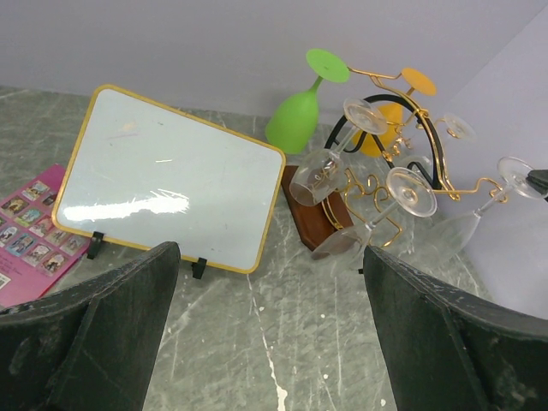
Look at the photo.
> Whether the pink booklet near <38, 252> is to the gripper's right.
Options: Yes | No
No
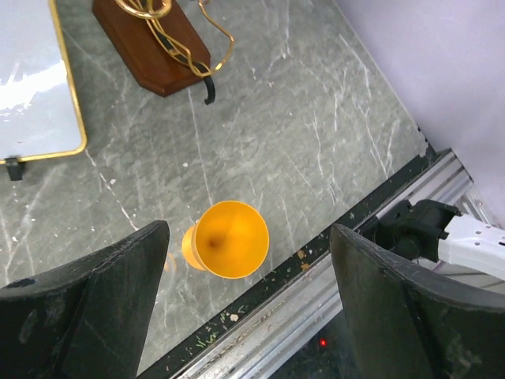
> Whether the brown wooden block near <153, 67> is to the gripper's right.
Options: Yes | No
No
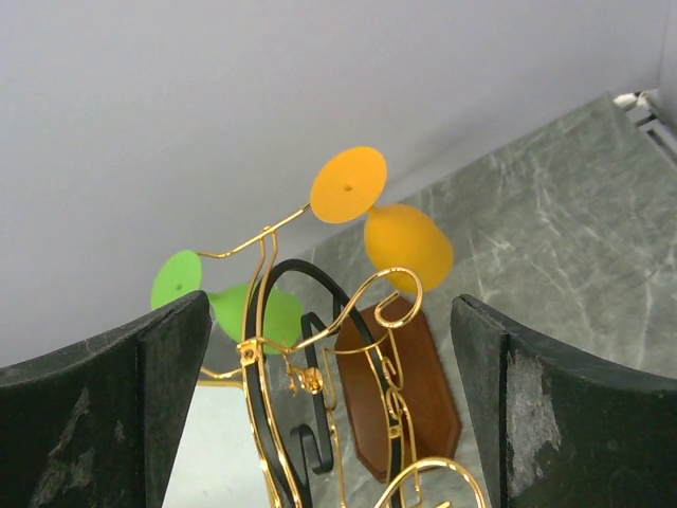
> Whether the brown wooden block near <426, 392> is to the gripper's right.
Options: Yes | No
Yes
